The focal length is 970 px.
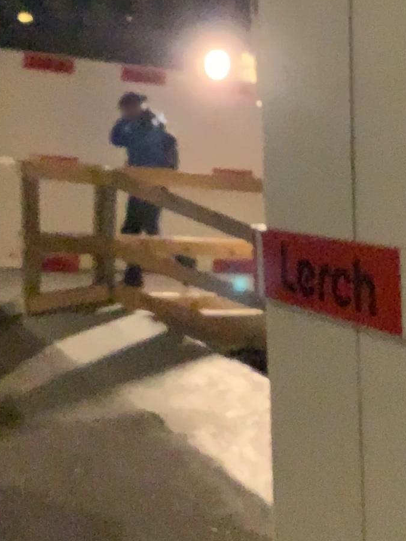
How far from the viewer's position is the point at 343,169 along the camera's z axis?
3.39 ft

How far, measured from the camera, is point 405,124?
3.30 feet

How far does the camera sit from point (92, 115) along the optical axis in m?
1.01

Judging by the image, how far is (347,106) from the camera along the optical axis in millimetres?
1012

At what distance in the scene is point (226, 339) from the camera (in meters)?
1.04

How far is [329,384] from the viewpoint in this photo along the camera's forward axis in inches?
44.4

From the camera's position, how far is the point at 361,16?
982mm

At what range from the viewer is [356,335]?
1067 millimetres

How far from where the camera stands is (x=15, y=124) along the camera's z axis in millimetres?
994
